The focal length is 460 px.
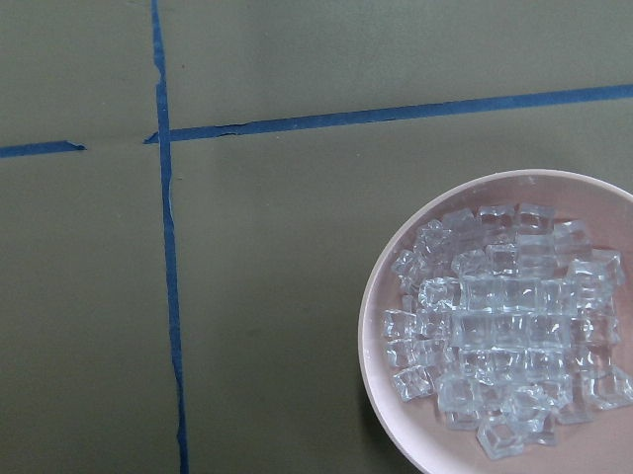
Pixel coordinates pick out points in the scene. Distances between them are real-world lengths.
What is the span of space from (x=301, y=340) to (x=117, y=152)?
0.229 meters

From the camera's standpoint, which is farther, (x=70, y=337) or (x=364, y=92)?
(x=70, y=337)

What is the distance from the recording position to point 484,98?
0.362 meters

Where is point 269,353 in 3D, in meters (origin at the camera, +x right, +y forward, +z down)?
(-0.041, 0.386, 0.099)

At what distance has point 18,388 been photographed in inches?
16.44

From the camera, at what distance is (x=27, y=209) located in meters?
0.414

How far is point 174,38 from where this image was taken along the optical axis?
0.394 metres

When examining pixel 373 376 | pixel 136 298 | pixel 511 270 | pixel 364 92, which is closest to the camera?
pixel 373 376

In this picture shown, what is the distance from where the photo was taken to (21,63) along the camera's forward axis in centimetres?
41.3

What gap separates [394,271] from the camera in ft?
1.045

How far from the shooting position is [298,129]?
1.252 ft

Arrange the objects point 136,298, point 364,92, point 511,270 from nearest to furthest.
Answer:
point 511,270 → point 364,92 → point 136,298

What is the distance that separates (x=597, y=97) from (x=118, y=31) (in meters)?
0.401

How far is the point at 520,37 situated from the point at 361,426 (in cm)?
33.7

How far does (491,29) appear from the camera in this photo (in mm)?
361

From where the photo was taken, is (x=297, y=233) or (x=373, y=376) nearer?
(x=373, y=376)

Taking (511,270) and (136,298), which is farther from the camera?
(136,298)

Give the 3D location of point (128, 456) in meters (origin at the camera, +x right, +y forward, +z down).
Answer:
(-0.168, 0.404, 0.196)

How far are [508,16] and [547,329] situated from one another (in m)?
0.242

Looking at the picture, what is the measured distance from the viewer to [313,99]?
380 millimetres

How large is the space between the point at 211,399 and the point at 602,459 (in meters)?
0.293

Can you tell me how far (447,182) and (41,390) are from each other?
0.404 metres

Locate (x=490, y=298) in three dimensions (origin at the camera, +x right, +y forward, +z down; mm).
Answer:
(119, 316, 44)
